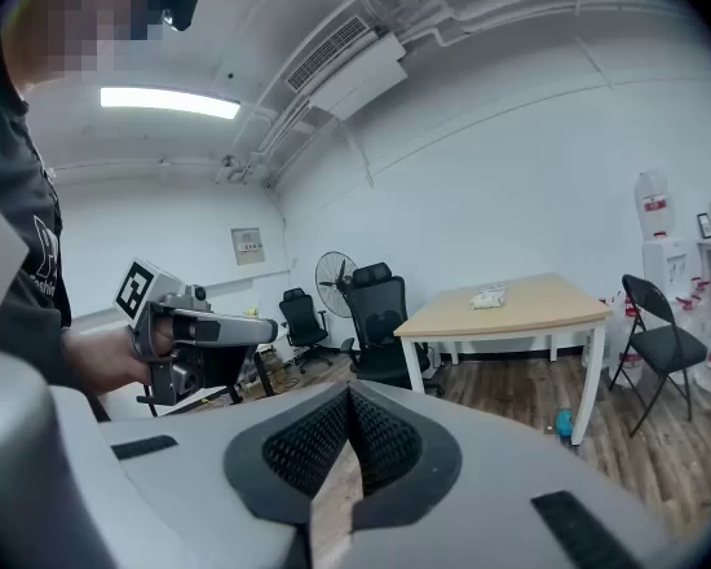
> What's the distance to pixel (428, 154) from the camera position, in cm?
165.7 cm
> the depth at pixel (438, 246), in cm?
178.6 cm
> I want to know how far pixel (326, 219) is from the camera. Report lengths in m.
2.666 m
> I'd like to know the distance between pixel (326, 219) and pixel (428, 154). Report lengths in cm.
155.7 cm
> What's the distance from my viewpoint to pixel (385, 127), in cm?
186.0 cm
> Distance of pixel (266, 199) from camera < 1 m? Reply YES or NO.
NO
